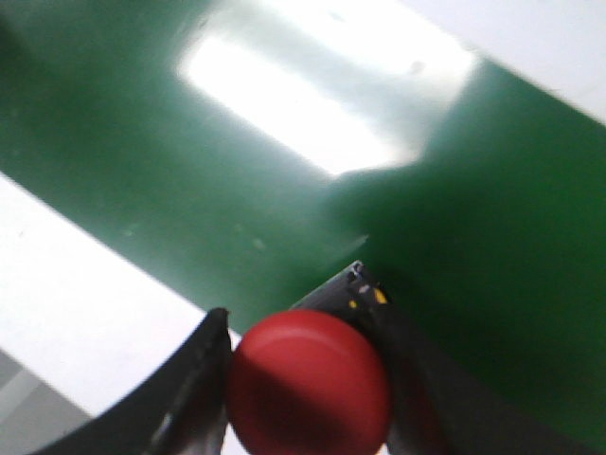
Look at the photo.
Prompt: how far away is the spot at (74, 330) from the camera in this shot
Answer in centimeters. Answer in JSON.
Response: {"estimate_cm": 30.3}

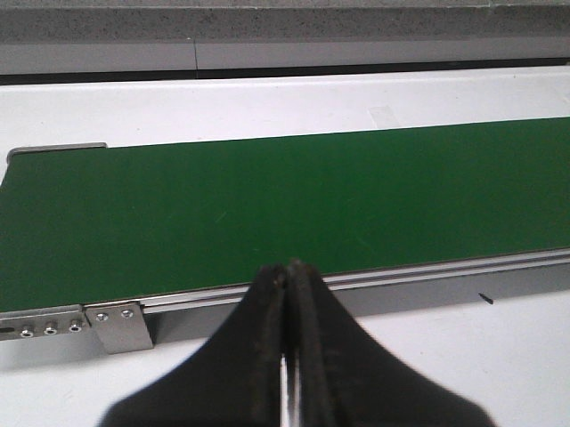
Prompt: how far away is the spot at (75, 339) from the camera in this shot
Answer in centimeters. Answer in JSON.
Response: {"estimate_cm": 33.4}

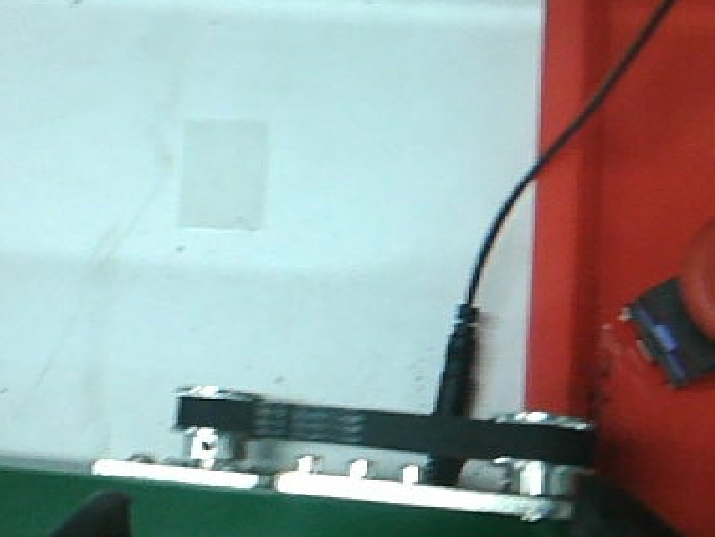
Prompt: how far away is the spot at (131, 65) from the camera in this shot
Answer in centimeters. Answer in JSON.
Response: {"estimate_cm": 34.4}

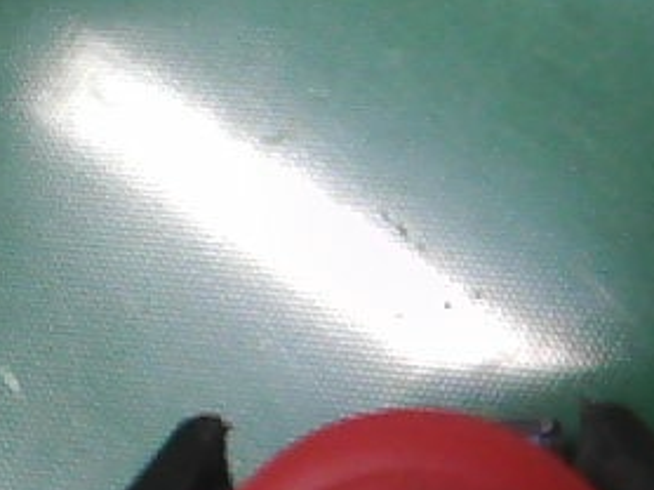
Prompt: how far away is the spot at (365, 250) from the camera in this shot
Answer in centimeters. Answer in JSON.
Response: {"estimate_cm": 17.1}

